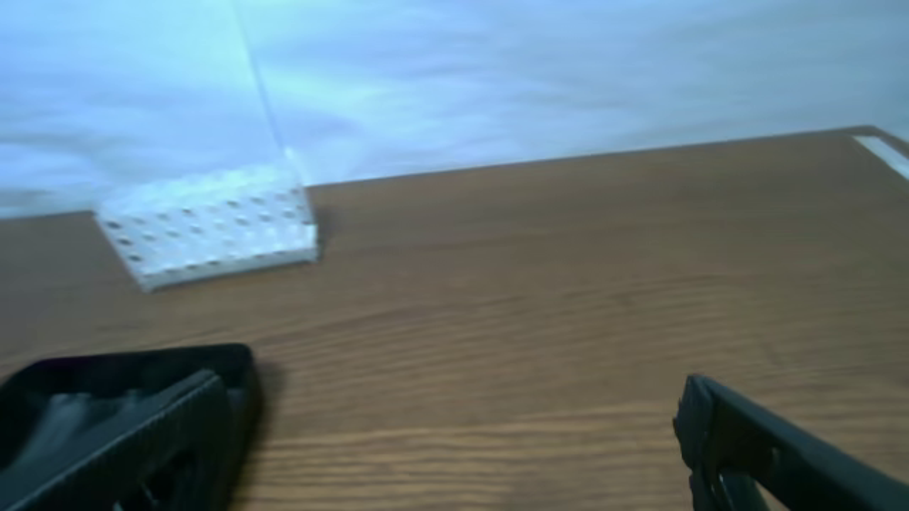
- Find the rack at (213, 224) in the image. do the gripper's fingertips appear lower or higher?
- In the image, the gripper's fingertips appear lower than the rack at (213, 224).
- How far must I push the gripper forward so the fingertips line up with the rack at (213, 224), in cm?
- Close to 29.7 cm.
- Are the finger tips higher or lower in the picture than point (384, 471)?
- The finger tips are higher in the picture.
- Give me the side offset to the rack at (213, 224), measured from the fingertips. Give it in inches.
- I'd say 9.7 in left.
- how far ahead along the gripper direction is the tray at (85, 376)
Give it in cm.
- About 14.9 cm, forward only.
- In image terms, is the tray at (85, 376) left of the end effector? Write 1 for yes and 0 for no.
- 1
